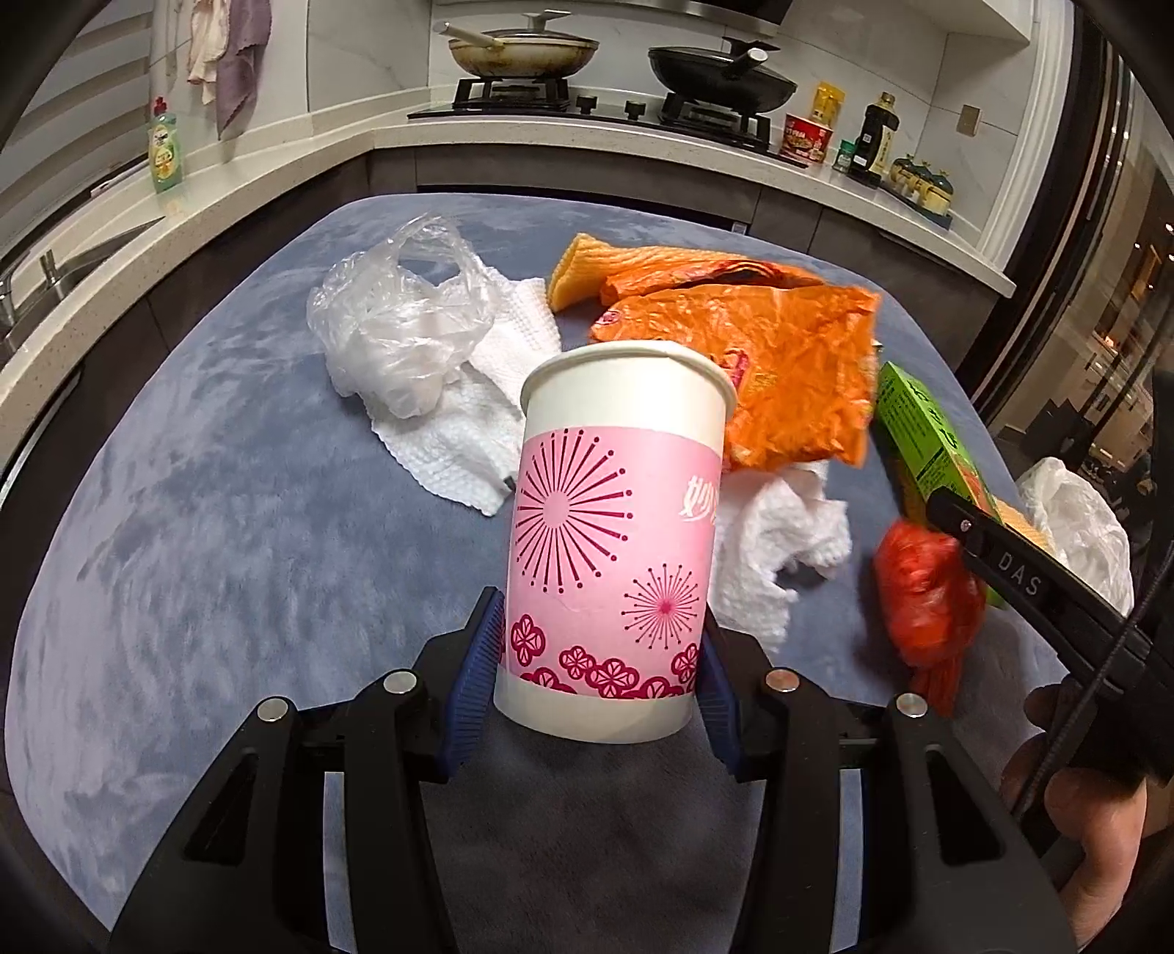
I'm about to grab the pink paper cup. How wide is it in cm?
4.6
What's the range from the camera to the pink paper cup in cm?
9.4
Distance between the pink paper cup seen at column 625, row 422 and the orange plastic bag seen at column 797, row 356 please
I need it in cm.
9.0
